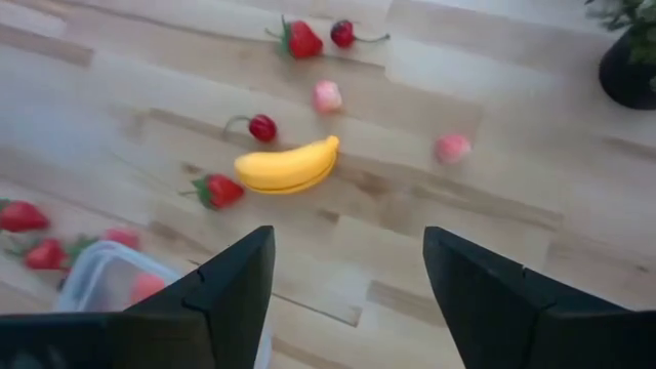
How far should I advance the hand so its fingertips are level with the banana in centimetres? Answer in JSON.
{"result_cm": 17.3}
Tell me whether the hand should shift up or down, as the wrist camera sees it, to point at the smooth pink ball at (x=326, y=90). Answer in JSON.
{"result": "up"}
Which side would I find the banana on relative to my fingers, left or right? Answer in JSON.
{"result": "left"}
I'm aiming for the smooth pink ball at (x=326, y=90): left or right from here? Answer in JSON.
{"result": "left"}
